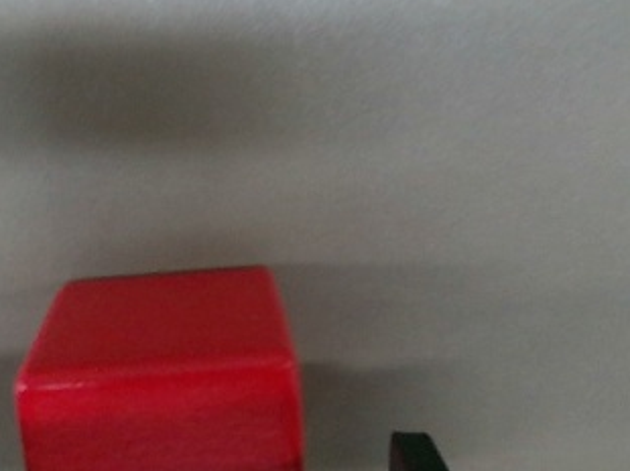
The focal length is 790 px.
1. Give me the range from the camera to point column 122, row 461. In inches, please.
5.7 inches.
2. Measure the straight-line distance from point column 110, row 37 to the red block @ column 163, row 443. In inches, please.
3.4 inches.
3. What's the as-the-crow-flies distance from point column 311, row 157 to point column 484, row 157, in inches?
1.6 inches.
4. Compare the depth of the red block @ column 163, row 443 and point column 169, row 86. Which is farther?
Point column 169, row 86.
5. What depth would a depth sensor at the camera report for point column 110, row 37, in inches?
6.7 inches.
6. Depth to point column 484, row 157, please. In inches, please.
7.5 inches.
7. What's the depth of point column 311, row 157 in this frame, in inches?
7.2 inches.
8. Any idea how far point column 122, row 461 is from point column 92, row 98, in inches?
3.1 inches.
